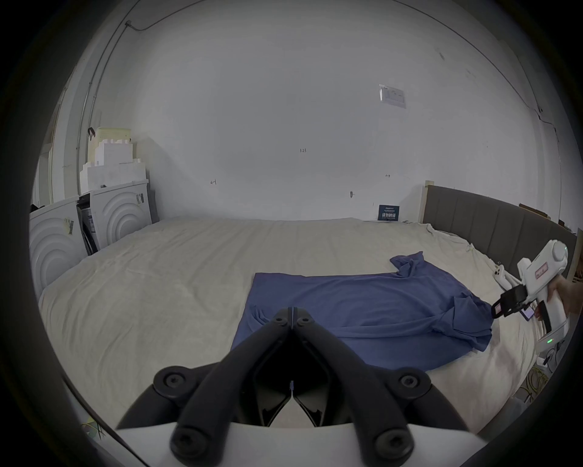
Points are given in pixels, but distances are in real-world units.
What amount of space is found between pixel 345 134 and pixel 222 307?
1.158 m

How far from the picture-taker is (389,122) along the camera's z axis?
921 mm

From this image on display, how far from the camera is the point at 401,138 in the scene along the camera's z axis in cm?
95.2

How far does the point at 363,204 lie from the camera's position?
113.2cm

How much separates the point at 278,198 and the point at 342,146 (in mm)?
562

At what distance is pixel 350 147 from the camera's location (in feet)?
3.312

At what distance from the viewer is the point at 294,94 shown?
901 mm

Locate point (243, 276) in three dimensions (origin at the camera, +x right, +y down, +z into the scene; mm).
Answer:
(-140, 121, 473)

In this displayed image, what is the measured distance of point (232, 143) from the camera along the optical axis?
1.032 metres

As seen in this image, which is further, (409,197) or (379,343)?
(409,197)

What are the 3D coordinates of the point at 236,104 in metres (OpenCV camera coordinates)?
(-0.386, -0.895, 0.933)

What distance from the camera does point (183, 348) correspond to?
0.232 meters

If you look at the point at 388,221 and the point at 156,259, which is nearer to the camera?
the point at 156,259

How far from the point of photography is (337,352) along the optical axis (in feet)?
0.205

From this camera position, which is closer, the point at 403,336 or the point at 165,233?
the point at 403,336

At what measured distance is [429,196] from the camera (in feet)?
3.109

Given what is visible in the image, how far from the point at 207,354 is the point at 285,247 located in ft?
1.615

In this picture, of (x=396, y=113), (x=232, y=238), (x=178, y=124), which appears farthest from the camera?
(x=178, y=124)

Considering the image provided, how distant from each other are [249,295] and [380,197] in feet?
3.615

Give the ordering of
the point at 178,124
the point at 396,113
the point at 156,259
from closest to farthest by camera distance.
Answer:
1. the point at 156,259
2. the point at 396,113
3. the point at 178,124

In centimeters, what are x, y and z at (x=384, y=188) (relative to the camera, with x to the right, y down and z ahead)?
(65.7, -32.7, 108.3)

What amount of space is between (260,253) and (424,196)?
3.982ft

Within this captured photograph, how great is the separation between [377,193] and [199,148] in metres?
1.326
